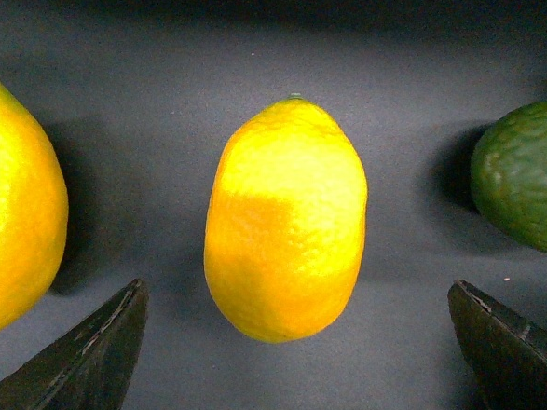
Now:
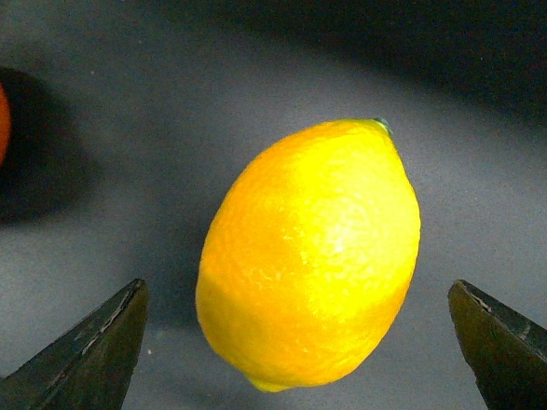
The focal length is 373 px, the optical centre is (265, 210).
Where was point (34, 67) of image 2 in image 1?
out of view
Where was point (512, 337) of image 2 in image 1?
on the gripper
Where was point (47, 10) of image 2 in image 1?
out of view
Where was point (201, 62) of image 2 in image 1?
out of view
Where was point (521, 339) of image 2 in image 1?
on the gripper
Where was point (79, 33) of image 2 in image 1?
out of view
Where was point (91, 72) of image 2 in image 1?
out of view
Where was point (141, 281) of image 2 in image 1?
on the gripper
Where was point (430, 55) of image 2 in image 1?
out of view
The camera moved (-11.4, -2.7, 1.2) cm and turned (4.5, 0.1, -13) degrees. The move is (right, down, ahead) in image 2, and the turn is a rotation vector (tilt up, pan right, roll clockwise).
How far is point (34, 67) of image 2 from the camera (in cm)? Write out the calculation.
Match in image 1: out of view, so can't triangulate
Depth by eye ≈ 16.9 cm
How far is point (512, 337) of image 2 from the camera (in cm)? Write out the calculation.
Match in image 1: it moves with the camera, so can't triangulate
Depth by eye ≈ 7.7 cm
